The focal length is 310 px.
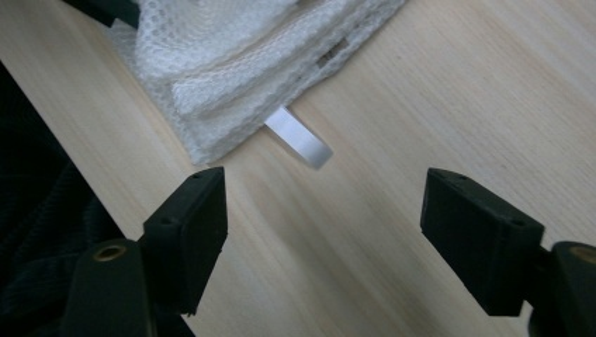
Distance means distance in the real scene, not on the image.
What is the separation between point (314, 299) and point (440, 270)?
53 millimetres

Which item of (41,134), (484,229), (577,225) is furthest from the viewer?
(41,134)

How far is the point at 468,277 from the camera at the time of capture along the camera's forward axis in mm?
76

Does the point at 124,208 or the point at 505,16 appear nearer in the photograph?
the point at 505,16

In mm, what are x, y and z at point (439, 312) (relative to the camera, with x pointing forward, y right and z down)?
(121, 57, 57)

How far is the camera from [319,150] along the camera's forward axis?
12.9 cm

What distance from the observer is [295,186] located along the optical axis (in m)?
0.13

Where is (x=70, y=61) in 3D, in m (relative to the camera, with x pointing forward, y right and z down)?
(0.153, -0.114, -0.055)

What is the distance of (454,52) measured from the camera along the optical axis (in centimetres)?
12.2

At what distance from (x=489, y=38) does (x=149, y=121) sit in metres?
0.15

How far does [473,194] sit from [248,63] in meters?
0.09

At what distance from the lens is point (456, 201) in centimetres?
8.0

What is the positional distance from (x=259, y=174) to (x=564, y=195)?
0.394ft

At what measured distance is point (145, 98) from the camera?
0.476ft

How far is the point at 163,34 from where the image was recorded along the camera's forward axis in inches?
4.67

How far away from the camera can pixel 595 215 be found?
11.4 centimetres

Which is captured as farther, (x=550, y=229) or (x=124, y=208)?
(x=124, y=208)

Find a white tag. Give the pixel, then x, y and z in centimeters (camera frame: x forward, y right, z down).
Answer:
(298, 138), at (13.0, 0.1, -1.3)
